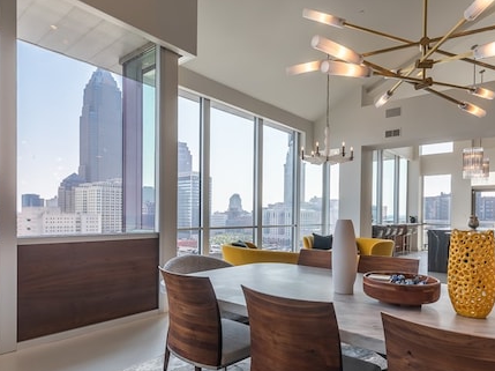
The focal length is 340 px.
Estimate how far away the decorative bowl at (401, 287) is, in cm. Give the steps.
Edges: (362, 286), (440, 293)
True size ≈ 37.0 cm
Apparent size = √((440 - 362)² + (293 - 286)²) = 78 px
Distance = focal length · true size / apparent size = 340 · 37.0 / 78 = 161.3 cm
